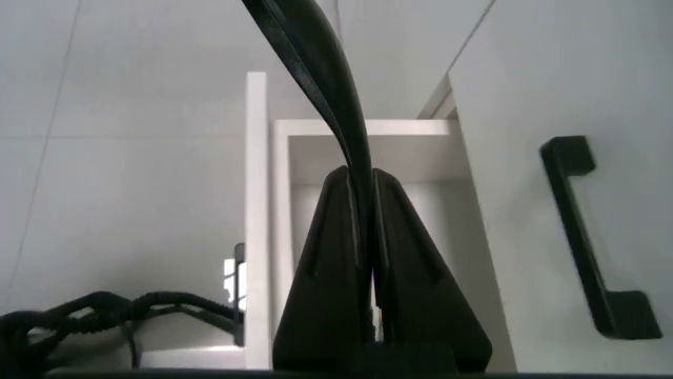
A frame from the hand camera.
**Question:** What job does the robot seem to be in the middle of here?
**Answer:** It seems to be putting a long black object into an open white drawer or taking it out.

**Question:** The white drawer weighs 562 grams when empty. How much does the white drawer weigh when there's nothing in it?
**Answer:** It weighs 562 grams when empty.

**Question:** What's the z-distance of the black cabinet handle near (589, 247) from the camera (mm)? Return JSON.
**Answer:** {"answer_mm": 172}

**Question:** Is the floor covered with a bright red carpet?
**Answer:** No, the floor is pale and looks tiled.

**Question:** Is the drawer near (267, 200) nearer to the camera than pixel (38, 284), or the other way round? Return JSON.
**Answer:** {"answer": "drawer near (267, 200)"}

**Question:** Pixel (247, 325) from pixel (179, 324), distance (mm)? Return JSON.
**Answer:** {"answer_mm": 356}

**Question:** What is the direct line distance between the drawer near (267, 200) and the black cabinet handle near (589, 247) (mm)? Return JSON.
**Answer:** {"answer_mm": 213}

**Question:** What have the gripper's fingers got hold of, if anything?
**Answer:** They are holding a long, curved, glossy black object that looks like a utensil handle.

